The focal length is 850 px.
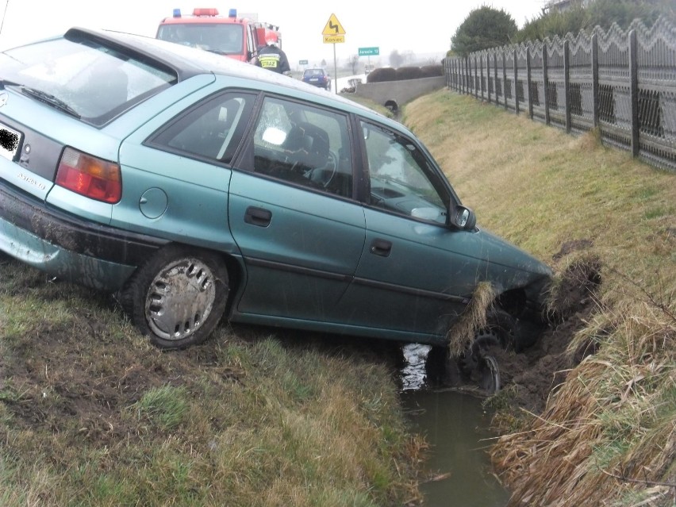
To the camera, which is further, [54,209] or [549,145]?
[549,145]

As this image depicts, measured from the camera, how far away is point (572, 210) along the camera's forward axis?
30.4 ft

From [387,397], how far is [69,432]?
2.57 meters

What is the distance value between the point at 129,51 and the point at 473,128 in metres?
16.9

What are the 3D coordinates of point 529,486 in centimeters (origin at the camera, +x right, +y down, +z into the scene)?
(105, 127, 464)

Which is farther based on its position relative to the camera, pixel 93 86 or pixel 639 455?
pixel 93 86

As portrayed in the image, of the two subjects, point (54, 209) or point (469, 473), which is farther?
point (469, 473)

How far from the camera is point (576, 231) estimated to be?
27.5ft

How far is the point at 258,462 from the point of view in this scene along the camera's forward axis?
3.88 m

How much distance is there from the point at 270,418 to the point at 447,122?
835 inches

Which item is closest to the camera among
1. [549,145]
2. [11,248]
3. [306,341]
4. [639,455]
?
[639,455]

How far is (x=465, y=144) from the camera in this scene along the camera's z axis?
19.3 m

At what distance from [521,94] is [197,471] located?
18.0 meters

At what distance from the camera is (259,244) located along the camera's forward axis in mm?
4875

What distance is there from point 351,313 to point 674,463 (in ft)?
7.94

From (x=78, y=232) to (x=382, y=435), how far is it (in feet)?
6.93

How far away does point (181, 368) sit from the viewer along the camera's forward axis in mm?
4438

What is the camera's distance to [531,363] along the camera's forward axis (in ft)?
21.3

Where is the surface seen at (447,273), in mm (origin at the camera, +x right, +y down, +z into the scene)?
(755, 137, 5879)

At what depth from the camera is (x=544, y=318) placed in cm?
680

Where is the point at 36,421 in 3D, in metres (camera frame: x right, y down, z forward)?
(-1.26, 0.70, 3.54)

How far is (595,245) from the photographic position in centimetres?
759

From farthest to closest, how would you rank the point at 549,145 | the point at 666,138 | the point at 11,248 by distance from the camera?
the point at 549,145 → the point at 666,138 → the point at 11,248
